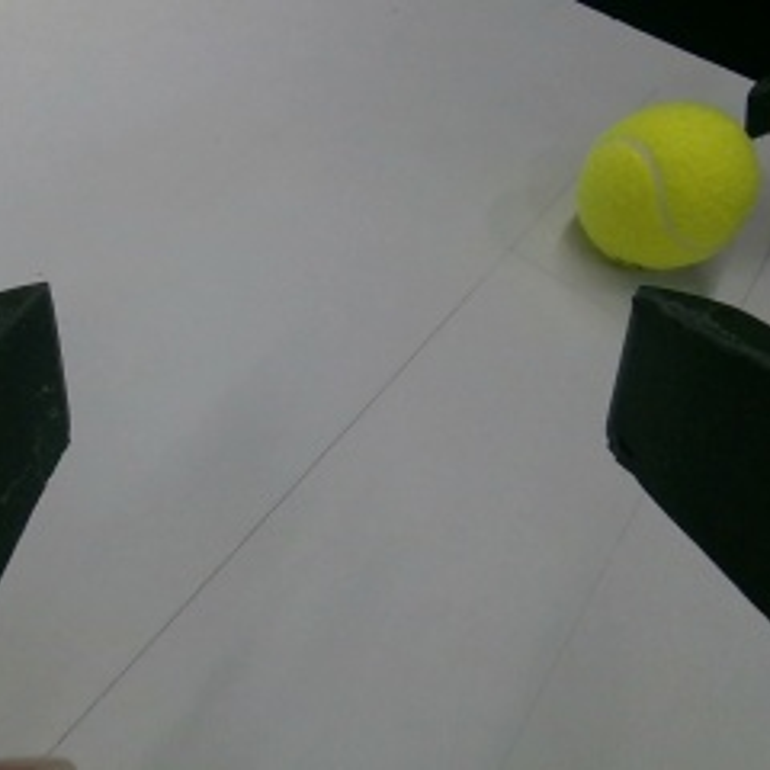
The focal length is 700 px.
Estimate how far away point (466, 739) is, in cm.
18.6
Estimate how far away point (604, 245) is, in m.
0.288
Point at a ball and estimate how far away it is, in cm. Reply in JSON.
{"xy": [668, 184], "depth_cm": 25.8}
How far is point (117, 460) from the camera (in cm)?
21.9
